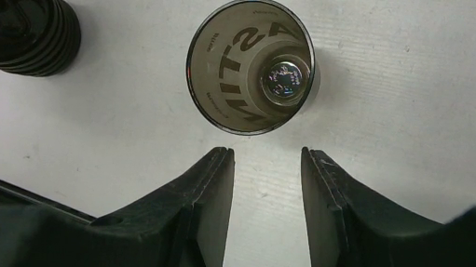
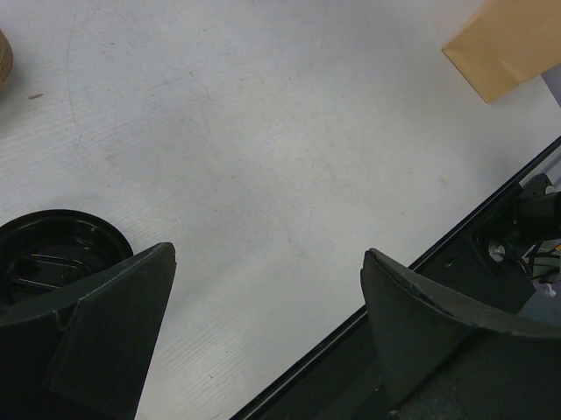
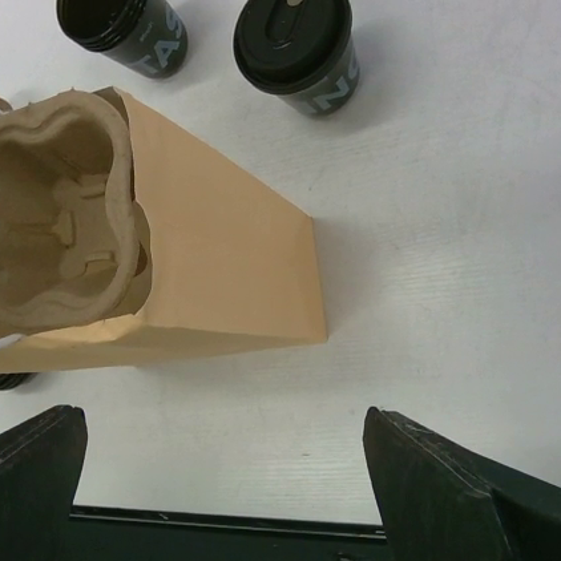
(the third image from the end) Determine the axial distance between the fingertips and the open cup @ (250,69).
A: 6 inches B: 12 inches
A
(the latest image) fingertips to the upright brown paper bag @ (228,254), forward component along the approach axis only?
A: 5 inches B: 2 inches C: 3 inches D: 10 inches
A
